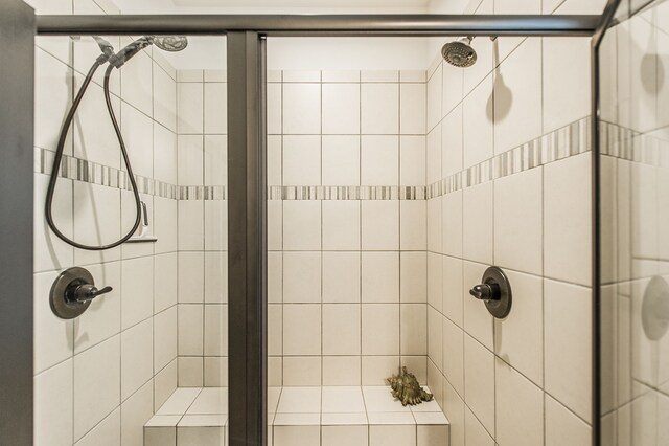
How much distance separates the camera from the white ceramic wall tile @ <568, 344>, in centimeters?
98.6 centimeters

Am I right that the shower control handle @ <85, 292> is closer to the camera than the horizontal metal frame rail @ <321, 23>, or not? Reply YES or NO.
NO

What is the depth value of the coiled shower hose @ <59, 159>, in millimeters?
1101 millimeters

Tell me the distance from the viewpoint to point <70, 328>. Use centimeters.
113.6 centimeters

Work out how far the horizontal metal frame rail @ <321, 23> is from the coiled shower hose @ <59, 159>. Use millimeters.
881 millimeters

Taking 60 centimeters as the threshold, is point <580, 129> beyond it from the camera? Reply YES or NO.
YES

